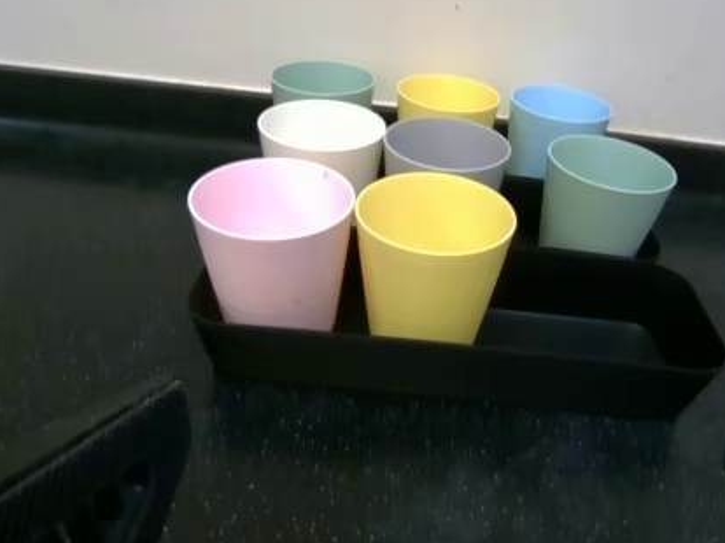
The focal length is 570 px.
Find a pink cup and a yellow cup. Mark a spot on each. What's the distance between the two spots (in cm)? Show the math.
Pink cup: pixel (272, 204), depth ~ 28.7 cm
Yellow cup: pixel (435, 219), depth ~ 29.4 cm
Gap across the image ~ 8.3 cm
Depth gap = 29.4 - 28.7 = 0.7 cm
Distance = sqrt(gap across the image**2 + depth gap**2) = sqrt(8.3**2 + 0.7**2) = 8.3 cm
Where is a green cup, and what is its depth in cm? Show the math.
Location: (606, 205)
Edge pixels: (545, 187), (663, 202)
Apparent size = sqrt((663 - 545)**2 + (202 - 187)**2) = 119 px
Physical size ~ 6.6 cm
Depth = focal length * physical size / apparent size = 570 * 6.6 / 119 = 31.6 cm
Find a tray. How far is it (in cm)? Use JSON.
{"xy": [599, 342], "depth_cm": 33.6}
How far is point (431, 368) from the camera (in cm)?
27.1
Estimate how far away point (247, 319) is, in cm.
26.7
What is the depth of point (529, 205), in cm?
39.4
